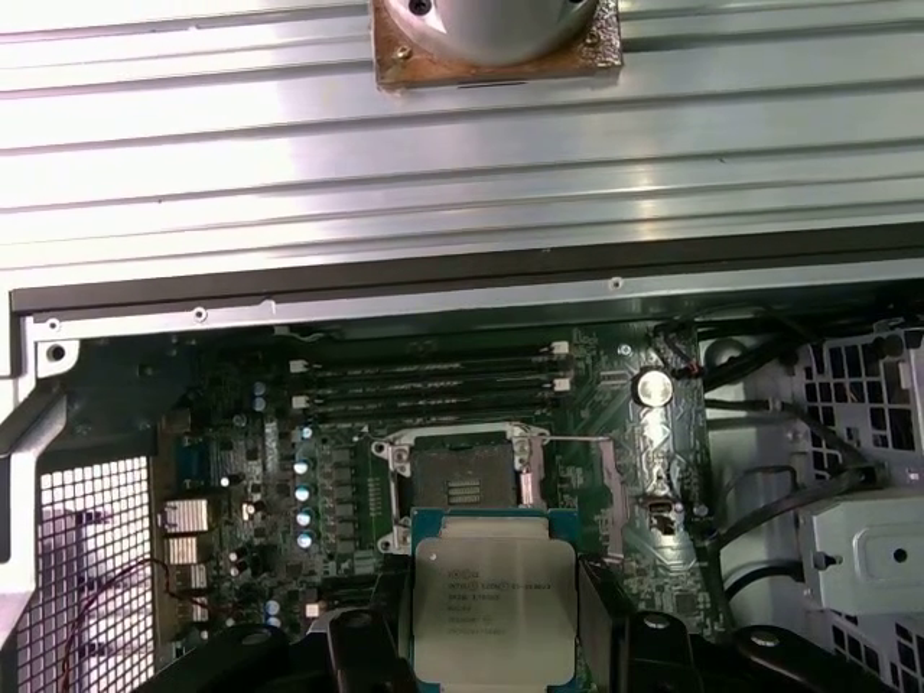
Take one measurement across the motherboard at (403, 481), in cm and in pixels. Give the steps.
True size: about 30.5 cm
Endpoints: (176, 481), (711, 481)
Apparent size = 711 - 176 = 535 px
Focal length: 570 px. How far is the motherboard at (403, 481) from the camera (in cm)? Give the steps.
Depth = focal length * true size / apparent size = 570 * 30.5 / 535 = 32.5 cm
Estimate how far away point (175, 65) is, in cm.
36.4
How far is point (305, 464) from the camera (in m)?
0.324
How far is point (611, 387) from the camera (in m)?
0.332
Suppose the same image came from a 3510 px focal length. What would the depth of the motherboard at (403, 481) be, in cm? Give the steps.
Depth = focal length * true size / apparent size = 3510 * 30.5 / 535 = 200.1 cm
